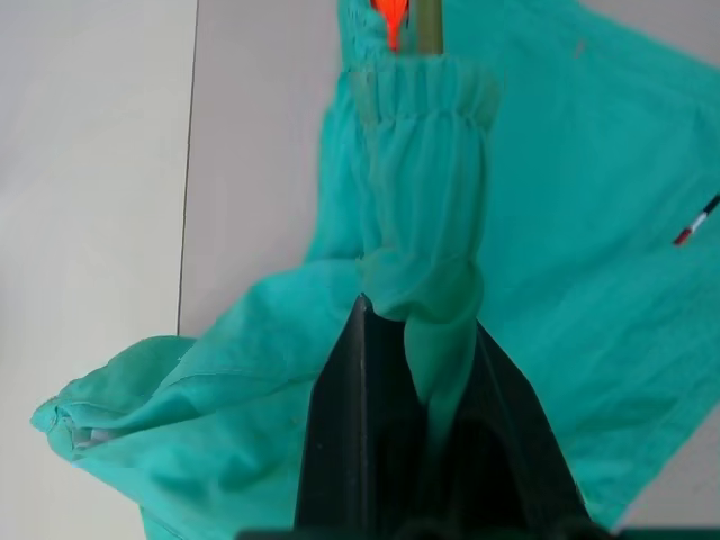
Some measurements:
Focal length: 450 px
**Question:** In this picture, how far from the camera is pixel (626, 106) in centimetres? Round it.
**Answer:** 22 centimetres

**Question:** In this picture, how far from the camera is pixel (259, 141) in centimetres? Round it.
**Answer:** 30 centimetres

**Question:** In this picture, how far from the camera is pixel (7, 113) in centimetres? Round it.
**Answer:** 39 centimetres

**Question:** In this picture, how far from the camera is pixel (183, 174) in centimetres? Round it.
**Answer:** 31 centimetres

